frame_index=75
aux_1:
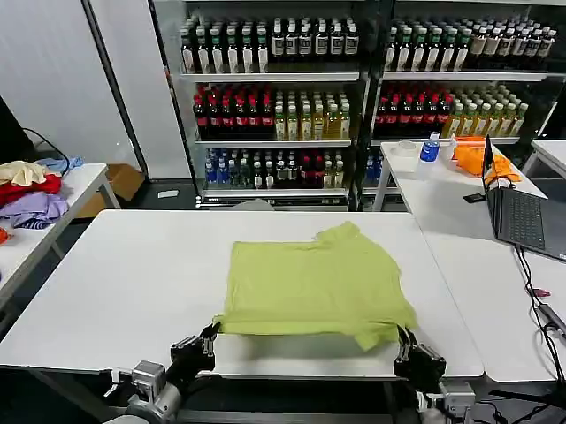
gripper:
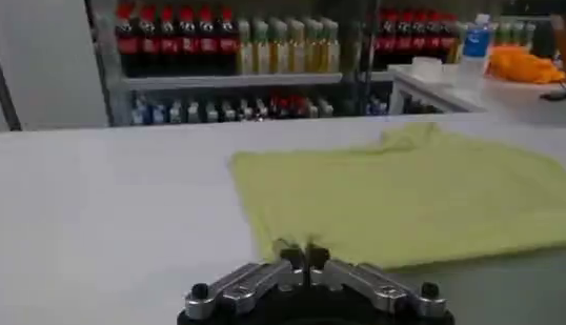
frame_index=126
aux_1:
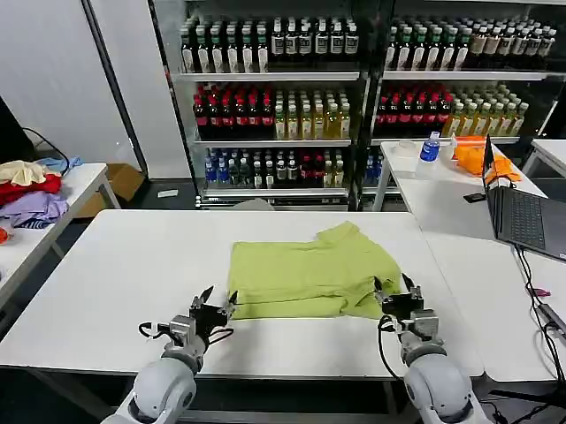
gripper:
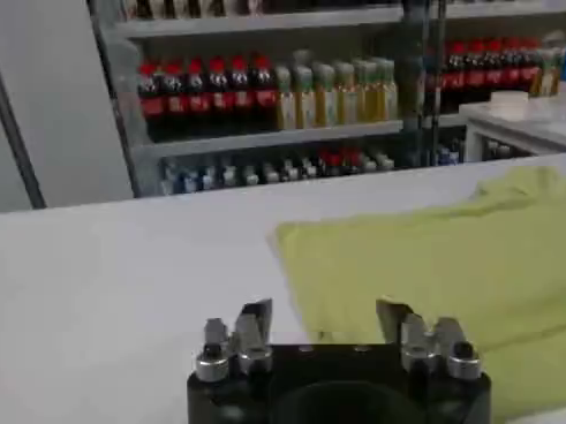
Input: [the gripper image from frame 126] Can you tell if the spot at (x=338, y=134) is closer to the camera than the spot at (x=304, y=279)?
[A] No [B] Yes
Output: A
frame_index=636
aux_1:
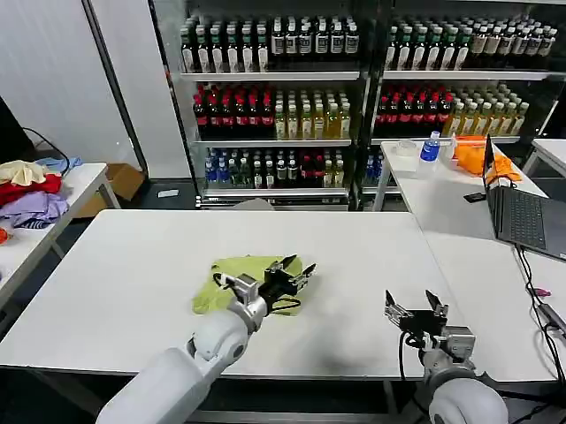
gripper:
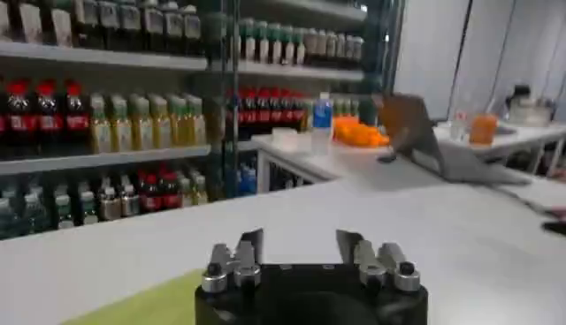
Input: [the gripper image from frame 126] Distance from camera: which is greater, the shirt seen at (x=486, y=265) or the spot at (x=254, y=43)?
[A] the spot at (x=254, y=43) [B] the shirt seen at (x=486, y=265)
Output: A
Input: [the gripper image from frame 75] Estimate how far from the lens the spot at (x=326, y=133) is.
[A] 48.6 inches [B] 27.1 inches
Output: B
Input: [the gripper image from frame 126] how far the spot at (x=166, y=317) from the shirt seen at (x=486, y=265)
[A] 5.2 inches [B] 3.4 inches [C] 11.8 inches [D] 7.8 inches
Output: C
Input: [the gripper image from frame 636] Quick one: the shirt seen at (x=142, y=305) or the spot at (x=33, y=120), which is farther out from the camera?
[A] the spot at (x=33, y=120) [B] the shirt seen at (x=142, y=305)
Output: A
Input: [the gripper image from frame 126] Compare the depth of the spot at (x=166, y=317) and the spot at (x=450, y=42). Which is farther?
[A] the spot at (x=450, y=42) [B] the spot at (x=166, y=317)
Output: A
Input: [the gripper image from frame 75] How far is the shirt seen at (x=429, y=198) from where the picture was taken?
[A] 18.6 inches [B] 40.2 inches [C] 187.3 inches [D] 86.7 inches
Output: A
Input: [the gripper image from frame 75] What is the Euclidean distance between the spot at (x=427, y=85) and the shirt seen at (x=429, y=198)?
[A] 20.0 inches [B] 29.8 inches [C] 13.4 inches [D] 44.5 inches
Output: B
